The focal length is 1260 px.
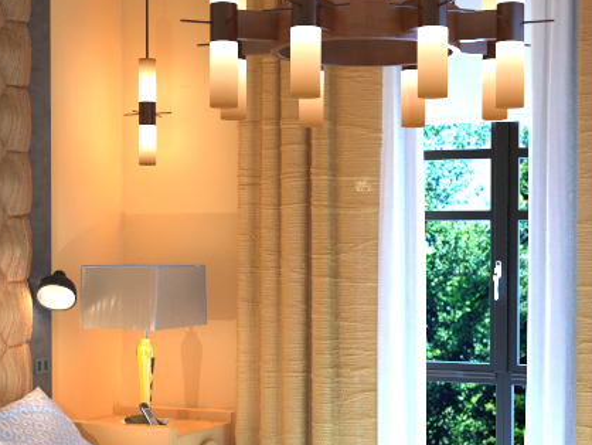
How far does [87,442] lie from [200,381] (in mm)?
957

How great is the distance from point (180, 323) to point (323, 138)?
1112 mm

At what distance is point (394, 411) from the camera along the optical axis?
5856 millimetres

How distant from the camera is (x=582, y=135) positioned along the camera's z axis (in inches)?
217

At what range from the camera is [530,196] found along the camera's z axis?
5.68 metres

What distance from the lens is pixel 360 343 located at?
5.94 meters

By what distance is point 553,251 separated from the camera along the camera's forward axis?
18.2ft

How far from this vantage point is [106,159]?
21.5 feet

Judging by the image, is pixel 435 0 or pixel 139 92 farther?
pixel 139 92

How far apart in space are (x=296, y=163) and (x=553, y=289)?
1359mm

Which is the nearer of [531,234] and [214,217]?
[531,234]

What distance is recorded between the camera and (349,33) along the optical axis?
379 centimetres

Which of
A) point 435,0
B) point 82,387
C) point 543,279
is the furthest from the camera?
point 82,387

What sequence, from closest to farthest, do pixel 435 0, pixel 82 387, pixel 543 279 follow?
pixel 435 0, pixel 543 279, pixel 82 387

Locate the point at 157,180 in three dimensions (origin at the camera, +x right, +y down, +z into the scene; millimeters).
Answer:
(-719, -216, 6582)

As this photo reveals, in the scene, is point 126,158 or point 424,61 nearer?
point 424,61

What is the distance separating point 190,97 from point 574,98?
200 cm

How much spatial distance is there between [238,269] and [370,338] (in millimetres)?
743

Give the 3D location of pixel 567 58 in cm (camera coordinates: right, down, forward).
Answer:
(120, -72, 558)

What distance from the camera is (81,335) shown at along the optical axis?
631 centimetres

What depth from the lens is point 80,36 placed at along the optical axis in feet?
20.8

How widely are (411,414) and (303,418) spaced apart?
1.72ft

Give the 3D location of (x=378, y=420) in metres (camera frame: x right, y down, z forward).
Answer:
(0.39, 0.93, 5.88)
